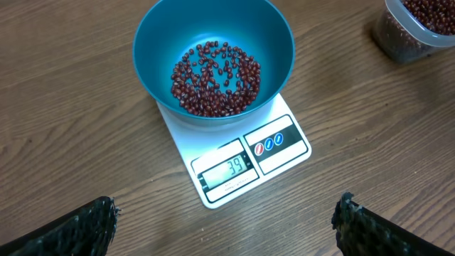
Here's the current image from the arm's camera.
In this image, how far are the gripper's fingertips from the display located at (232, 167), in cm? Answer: 18.9 centimetres
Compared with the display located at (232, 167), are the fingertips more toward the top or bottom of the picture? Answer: bottom
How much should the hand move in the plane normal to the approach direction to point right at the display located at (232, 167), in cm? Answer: 0.6 centimetres to the right, 9.5 centimetres down
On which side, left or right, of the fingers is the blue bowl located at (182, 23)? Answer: left
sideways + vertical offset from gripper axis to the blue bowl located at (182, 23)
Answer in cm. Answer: 5.8 centimetres to the left, 6.3 centimetres up
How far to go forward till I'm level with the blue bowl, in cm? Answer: 24.8 centimetres
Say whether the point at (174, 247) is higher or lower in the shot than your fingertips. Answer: lower
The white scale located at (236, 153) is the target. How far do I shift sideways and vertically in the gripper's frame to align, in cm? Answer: 1.1 centimetres to the right, 8.2 centimetres down
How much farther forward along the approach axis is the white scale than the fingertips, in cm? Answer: 17.3 centimetres
